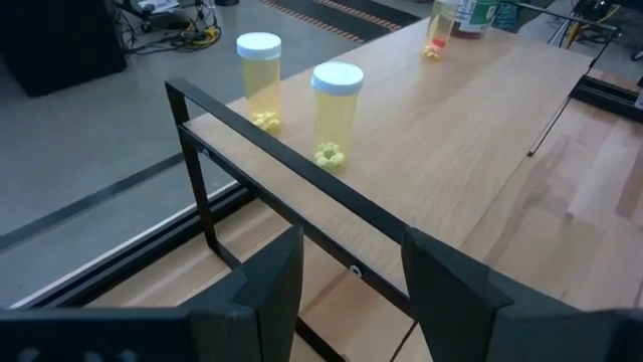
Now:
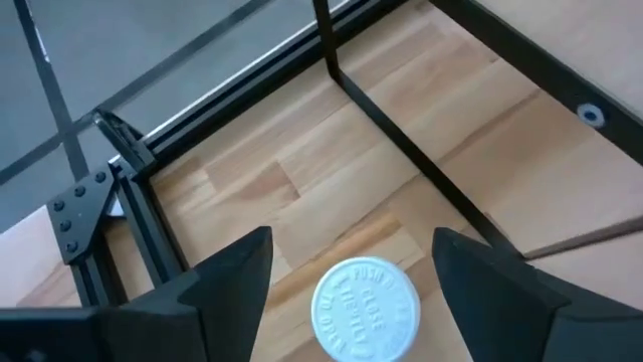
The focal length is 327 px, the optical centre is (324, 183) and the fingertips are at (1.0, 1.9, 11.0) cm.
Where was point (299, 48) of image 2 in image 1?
[181, 225]
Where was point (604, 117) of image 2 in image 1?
[361, 272]
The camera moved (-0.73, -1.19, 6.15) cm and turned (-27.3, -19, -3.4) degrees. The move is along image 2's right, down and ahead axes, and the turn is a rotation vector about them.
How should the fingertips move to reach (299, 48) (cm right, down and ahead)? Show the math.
In image 1: (181, 225)
Lens distortion: small
With the camera's turn undone = (181, 225) rotated by (27.3, 19, 3.4) degrees = (297, 61)
Disparity in y = 61 - 48 = 13 px
Pixels from centre = 61 - 183 = -122 px
Depth = (focal length × move down - pixels from centre × move ahead) / disparity = (327 × (-1.19) - (-122) × 6.15) / 13 = (-389.13 - (-750.3)) / 13 = 361.17 / 13 = 27.8 cm
Right of the camera = (x - centre x) × depth / focal length = (299 - 324) × 27.8 / 327 = -2.1 cm
Down from the camera = (y - centre y) × depth / focal length = (48 - 183) × 27.8 / 327 = -11.5 cm
Offset = (right, down, depth) - fingertips = (-2.1, -11.5, 27.8) - (1.0, 1.9, 11.0) = (-3.1, -13.4, 16.8) cm
Between the fingers? no
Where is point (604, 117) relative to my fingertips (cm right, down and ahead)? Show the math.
In image 1: (361, 272)
Lens distortion: small
With the camera's turn undone = (361, 272) rotated by (27.3, 19, 3.4) degrees = (479, 118)
Disparity in x = 479 - 604 = -125 px
Pixels from centre = 479 - 324 = 155 px
Depth = (focal length × move right - pixels from centre × move ahead) / disparity = (327 × (-0.73) - 155 × 6.15) / (-125) = (-238.71 - 953.25) / (-125) = -1191.96 / (-125) = 9.5 cm
Right of the camera ≈ 8.3 cm
Down from the camera ≈ -2.0 cm
Offset = (right, down, depth) - fingertips = (8.3, -2.0, 9.5) - (1.0, 1.9, 11.0) = (7.3, -3.9, -1.5) cm
Between the fingers? no
